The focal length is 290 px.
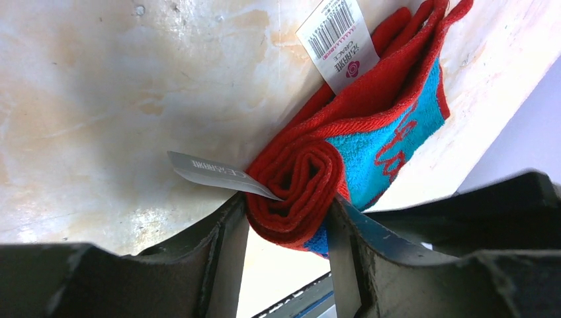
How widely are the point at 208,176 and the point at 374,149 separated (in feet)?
0.329

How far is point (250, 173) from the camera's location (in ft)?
0.452

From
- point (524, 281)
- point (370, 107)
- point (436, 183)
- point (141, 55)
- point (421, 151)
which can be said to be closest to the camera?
point (524, 281)

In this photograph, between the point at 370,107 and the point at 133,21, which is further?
the point at 370,107

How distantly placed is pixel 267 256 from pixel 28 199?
15.5cm

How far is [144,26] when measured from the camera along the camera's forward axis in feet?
0.258

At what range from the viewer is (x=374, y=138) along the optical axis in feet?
0.530

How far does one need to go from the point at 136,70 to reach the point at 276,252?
0.172 metres

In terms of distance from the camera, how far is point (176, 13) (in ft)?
0.269

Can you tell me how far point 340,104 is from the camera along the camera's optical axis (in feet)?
0.465

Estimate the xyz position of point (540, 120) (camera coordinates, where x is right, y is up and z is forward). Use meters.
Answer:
(0.537, 0.080, 0.594)

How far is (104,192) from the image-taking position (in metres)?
0.099

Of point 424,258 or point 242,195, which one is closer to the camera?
point 424,258

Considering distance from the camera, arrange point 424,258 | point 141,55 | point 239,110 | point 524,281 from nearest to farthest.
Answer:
1. point 524,281
2. point 424,258
3. point 141,55
4. point 239,110

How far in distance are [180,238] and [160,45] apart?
57 millimetres

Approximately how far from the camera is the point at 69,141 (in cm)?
8.3

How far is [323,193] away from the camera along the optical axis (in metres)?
0.133

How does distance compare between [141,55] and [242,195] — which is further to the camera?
[242,195]

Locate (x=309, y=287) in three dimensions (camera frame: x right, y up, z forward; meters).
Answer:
(0.029, -0.151, 0.335)

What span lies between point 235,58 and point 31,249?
0.084 meters

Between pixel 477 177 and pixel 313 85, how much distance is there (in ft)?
2.352

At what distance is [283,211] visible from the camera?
13.6 centimetres

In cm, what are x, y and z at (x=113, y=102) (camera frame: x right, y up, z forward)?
(-5.1, 1.7, 8.5)
